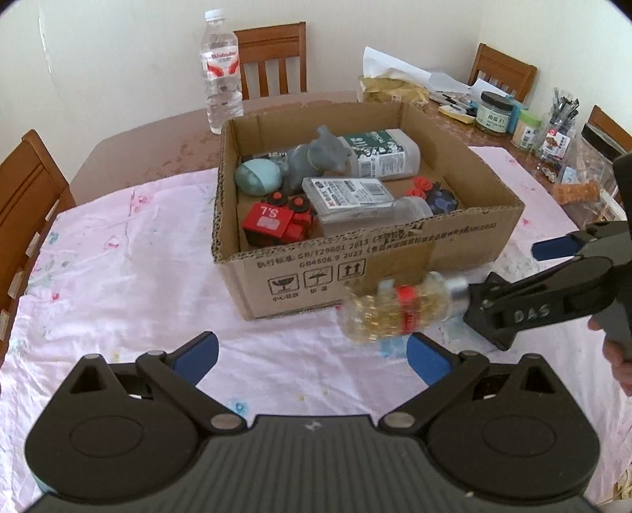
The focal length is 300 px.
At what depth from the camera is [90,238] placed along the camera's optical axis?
0.967ft

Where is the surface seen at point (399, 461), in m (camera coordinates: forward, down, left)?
(0.046, 0.038, -0.017)

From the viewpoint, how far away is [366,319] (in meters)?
0.190

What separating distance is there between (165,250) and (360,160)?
223 millimetres

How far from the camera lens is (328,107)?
34.7 cm

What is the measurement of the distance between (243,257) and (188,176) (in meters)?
0.252

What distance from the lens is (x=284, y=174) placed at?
0.292m

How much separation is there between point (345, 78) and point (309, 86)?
0.175 m

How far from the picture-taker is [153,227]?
0.300m

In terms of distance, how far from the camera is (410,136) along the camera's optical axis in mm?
371

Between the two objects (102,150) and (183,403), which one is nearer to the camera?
(183,403)

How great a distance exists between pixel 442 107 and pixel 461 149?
353 mm

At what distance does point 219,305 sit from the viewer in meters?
0.239

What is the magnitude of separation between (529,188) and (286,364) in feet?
1.423

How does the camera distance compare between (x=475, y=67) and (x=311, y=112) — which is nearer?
(x=311, y=112)

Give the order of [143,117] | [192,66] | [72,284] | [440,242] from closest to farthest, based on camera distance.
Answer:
1. [440,242]
2. [72,284]
3. [192,66]
4. [143,117]

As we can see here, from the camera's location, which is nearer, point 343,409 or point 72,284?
point 343,409

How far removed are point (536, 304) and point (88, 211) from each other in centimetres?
50.0

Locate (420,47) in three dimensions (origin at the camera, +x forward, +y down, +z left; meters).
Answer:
(1.058, -1.052, -0.522)

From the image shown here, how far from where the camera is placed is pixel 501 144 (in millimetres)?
451

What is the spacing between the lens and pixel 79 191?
379 millimetres

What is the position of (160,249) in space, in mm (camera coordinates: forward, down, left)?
(279, -17, 160)

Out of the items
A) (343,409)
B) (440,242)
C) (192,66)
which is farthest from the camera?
(192,66)
